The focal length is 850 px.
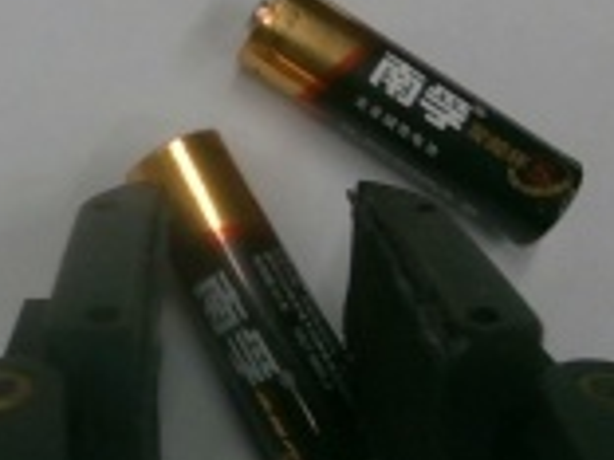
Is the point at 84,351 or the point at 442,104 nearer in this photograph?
the point at 84,351

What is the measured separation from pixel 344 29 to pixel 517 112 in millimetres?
35

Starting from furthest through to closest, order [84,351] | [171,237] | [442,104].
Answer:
[442,104] > [171,237] > [84,351]

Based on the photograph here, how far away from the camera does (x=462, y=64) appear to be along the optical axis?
0.138 meters

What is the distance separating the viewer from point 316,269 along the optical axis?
4.74 inches

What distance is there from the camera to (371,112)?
118 mm

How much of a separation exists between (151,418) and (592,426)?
1.45 inches

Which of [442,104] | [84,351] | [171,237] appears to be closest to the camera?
[84,351]

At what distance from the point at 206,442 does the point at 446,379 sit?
1.77 inches

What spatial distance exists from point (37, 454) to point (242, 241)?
1.67 inches

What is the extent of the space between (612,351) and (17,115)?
91mm

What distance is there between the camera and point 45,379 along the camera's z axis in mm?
66

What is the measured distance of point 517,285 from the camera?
5.10 inches

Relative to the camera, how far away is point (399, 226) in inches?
3.53

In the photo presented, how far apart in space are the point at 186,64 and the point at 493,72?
49mm

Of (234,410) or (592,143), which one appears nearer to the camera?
(234,410)

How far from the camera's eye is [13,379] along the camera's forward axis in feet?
0.217

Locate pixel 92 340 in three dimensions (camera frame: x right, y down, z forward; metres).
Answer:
(-0.018, 0.009, 0.068)

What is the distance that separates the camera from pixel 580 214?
0.137 m

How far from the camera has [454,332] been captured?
7.5 cm

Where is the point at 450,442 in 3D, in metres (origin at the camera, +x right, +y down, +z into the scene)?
(0.012, 0.018, 0.076)

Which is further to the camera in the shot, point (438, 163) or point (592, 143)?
point (592, 143)

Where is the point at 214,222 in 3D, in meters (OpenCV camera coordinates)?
(-0.011, -0.001, 0.099)
